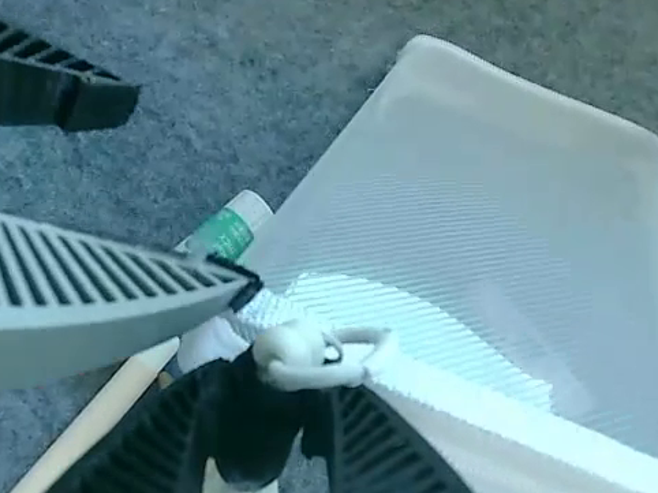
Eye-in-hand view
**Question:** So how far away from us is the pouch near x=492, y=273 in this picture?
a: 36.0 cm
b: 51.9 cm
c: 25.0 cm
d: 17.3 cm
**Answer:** c: 25.0 cm

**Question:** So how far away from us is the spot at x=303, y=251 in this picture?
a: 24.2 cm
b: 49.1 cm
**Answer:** a: 24.2 cm

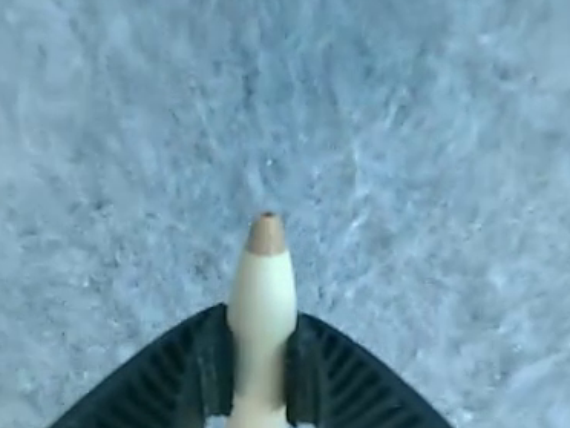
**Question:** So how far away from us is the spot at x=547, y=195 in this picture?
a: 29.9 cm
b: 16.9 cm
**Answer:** b: 16.9 cm

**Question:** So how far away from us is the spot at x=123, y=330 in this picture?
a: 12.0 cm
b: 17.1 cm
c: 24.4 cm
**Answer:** b: 17.1 cm

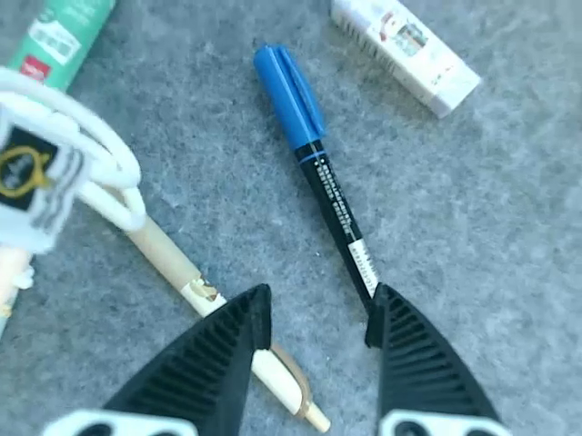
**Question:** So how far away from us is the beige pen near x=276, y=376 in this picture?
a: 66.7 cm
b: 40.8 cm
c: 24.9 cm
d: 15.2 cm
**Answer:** d: 15.2 cm

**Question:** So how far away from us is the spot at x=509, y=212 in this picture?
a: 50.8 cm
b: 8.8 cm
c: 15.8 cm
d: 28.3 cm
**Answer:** c: 15.8 cm

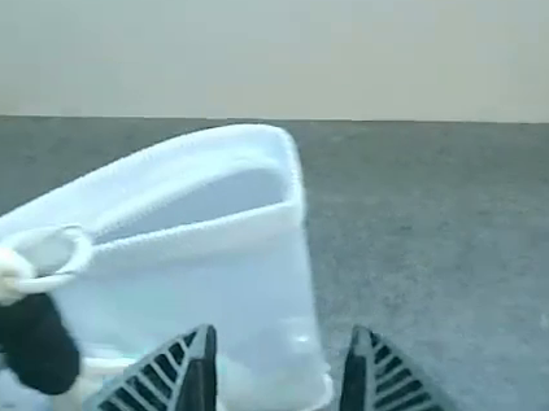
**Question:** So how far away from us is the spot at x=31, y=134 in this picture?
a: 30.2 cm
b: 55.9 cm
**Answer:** b: 55.9 cm

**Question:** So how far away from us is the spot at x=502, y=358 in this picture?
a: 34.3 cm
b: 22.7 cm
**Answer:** a: 34.3 cm

